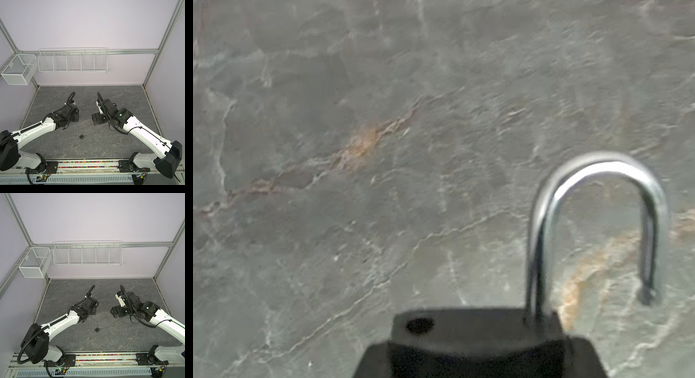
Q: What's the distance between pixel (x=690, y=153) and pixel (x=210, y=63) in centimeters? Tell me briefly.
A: 23.3cm
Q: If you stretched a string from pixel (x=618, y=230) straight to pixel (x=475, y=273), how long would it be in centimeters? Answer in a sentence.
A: That's roughly 6.8cm.
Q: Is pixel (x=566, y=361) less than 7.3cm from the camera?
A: No.
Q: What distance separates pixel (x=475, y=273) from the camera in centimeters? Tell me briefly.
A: Estimated at 22.3cm.
